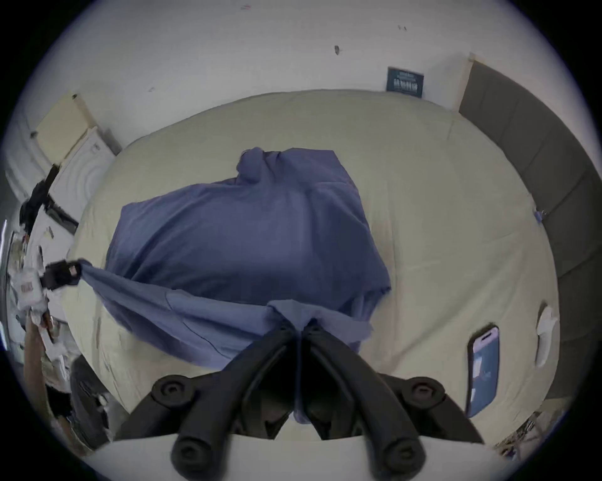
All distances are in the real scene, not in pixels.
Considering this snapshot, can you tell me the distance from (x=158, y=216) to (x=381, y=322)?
44.7 cm

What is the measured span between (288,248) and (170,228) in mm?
242

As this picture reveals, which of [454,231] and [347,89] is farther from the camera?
[347,89]

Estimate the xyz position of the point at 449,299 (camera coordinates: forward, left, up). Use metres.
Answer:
(0.180, -0.204, -0.081)

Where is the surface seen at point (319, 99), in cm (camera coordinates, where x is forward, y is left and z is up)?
(49.2, -6.3, 49.2)

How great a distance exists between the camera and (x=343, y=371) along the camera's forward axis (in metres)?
0.055

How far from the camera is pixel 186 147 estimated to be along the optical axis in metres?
0.451

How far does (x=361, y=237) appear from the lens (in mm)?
220

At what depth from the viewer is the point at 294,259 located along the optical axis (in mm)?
228

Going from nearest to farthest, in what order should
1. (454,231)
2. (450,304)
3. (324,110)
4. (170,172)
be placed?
1. (450,304)
2. (454,231)
3. (170,172)
4. (324,110)

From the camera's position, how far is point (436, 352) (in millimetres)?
157

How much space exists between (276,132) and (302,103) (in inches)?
8.90

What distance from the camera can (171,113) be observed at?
675mm

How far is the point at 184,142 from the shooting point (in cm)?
48.1

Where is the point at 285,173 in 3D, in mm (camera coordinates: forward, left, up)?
(287, 27, 113)

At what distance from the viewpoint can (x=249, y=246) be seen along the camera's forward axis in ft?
0.784

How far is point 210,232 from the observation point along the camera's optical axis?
0.265 meters

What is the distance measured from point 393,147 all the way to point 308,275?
32.8cm

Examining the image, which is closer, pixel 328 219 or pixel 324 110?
pixel 328 219

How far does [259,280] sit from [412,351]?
218mm

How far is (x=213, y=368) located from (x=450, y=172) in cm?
53.2

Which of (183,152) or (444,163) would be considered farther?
(183,152)

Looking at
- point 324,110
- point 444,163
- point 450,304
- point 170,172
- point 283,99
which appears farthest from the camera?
point 283,99
